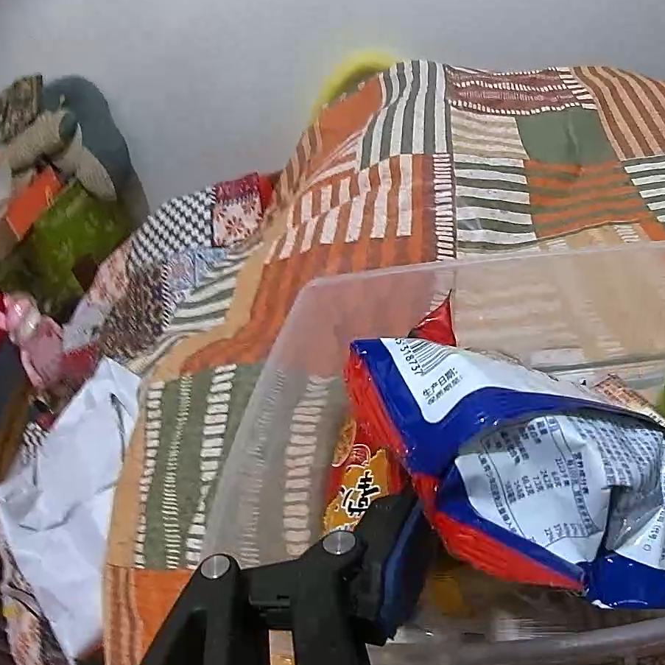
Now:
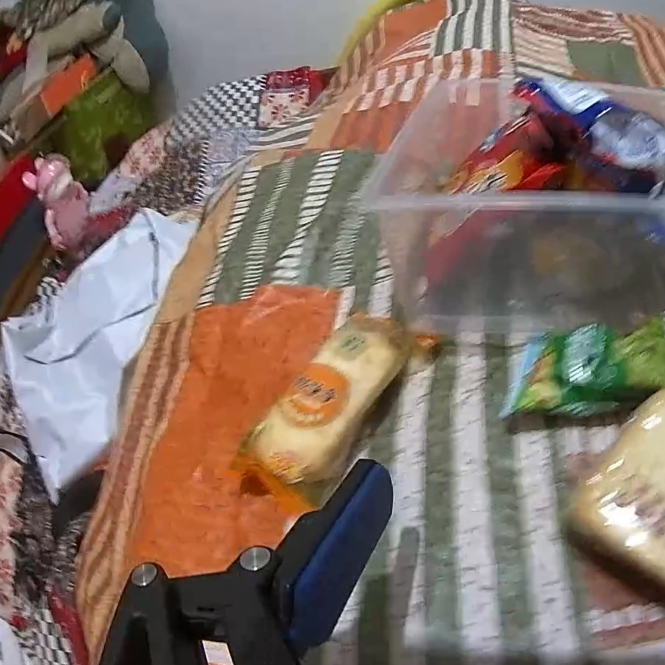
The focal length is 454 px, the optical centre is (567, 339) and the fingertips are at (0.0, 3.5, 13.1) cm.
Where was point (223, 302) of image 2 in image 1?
[154, 567]
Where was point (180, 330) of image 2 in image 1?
[127, 581]
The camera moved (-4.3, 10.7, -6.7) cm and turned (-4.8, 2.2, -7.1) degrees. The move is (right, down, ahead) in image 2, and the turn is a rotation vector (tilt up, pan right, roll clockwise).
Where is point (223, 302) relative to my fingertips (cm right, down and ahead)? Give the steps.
Match in image 1: (154, 567)
Lens distortion: too large to triangulate
Estimated depth ≈ 21.0 cm
Right of the camera ≈ -20.3 cm
Down from the camera ≈ -2.2 cm
From the fingertips = (right, down, depth) - fingertips = (-20.3, -2.2, 21.0) - (0.0, 3.5, 13.1) = (-20.3, -5.7, 7.9) cm
If I closed now, would that point be between the fingertips? no
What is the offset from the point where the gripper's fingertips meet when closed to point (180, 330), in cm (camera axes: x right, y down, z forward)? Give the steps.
Match in image 1: (127, 581)
Lens distortion: too large to triangulate
Estimated depth ≈ 20.6 cm
Right of the camera ≈ -24.2 cm
Down from the camera ≈ -0.5 cm
From the fingertips = (right, down, depth) - fingertips = (-24.2, -0.5, 20.6) - (0.0, 3.5, 13.1) = (-24.2, -4.0, 7.5) cm
If I closed now, would that point be between the fingertips? no
